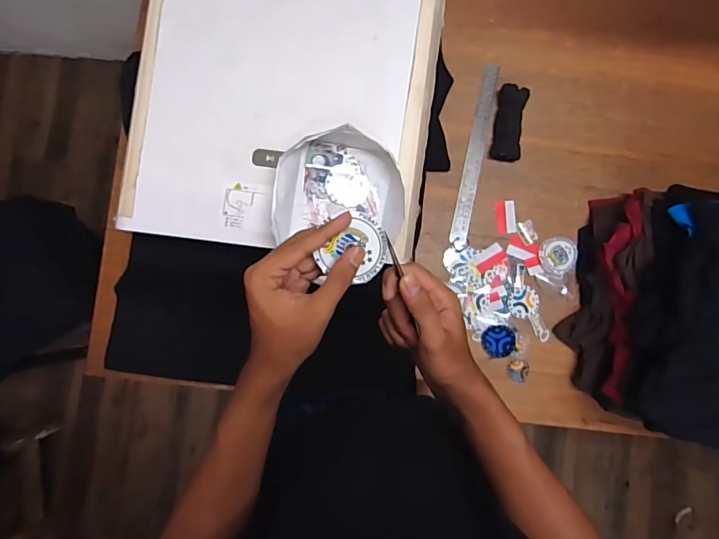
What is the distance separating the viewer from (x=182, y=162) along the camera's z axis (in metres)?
0.597

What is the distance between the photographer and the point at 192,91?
0.597 meters

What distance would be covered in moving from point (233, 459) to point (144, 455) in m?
1.362

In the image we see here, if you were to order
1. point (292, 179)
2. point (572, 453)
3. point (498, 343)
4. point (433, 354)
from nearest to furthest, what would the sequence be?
point (433, 354) < point (292, 179) < point (498, 343) < point (572, 453)

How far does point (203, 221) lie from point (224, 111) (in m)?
0.153

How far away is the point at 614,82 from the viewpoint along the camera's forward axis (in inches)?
30.55

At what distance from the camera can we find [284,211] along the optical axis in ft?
1.815

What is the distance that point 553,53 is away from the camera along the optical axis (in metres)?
0.783

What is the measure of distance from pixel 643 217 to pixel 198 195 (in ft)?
2.119

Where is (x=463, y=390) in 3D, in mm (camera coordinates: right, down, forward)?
(95, 110, 402)

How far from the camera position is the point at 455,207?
2.510ft

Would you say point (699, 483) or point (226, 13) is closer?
point (226, 13)

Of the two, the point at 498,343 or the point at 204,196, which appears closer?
the point at 204,196

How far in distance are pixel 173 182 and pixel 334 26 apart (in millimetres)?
309

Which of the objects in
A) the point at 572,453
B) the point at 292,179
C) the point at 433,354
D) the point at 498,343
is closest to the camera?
the point at 433,354

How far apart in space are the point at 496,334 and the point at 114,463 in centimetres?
139.5

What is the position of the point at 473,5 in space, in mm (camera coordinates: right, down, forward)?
(206, -477, 794)

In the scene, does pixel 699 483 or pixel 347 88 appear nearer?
pixel 347 88

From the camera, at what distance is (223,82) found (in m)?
0.600

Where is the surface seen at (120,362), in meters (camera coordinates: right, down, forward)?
(-0.395, 0.153, 0.726)

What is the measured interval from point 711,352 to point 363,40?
635 mm

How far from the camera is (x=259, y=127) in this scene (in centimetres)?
60.2

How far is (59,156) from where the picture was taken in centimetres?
159.2
